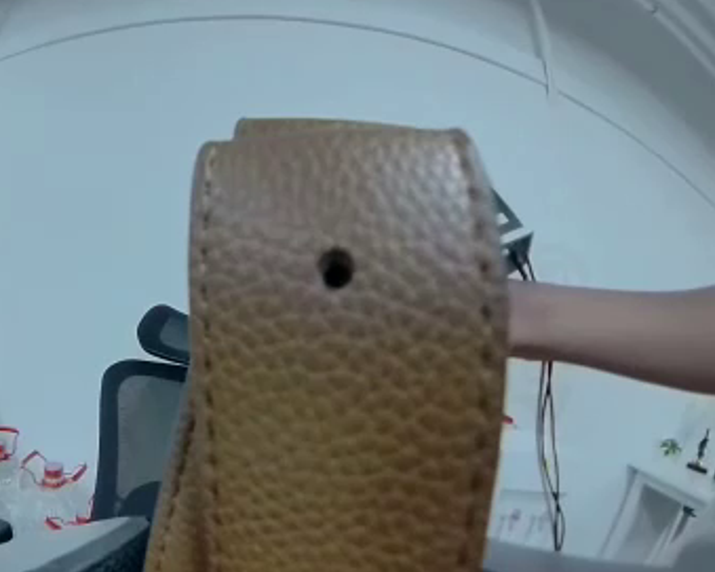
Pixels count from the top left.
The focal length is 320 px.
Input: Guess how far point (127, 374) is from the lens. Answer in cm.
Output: 59.3
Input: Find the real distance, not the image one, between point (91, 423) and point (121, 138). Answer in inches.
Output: 38.9
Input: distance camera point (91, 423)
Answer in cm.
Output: 71.9
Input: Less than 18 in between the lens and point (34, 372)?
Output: nope
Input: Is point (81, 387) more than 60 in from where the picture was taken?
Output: nope
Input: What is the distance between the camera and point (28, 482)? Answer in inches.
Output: 17.7
